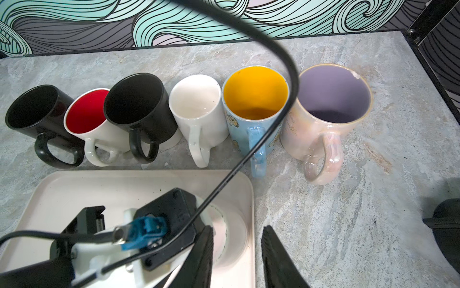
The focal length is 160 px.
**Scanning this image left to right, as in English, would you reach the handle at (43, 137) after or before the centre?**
before

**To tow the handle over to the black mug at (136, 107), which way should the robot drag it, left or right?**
right

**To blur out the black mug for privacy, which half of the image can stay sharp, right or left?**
right

